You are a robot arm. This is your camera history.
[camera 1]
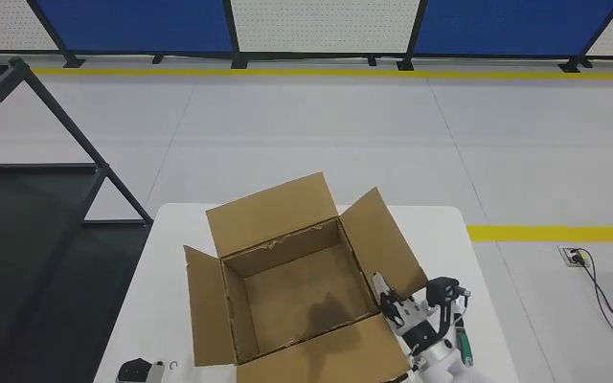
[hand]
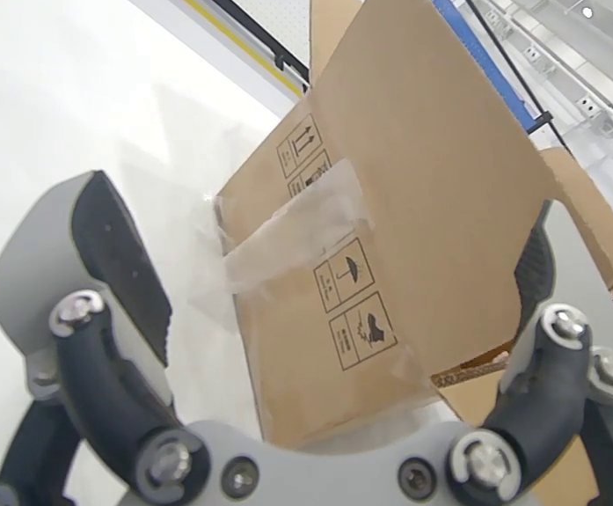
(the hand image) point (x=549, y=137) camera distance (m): 2.97
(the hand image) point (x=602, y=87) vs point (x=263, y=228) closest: point (x=263, y=228)
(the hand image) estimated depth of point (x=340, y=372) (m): 0.29
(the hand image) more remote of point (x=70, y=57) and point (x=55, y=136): point (x=70, y=57)
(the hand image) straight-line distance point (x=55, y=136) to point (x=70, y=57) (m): 0.11
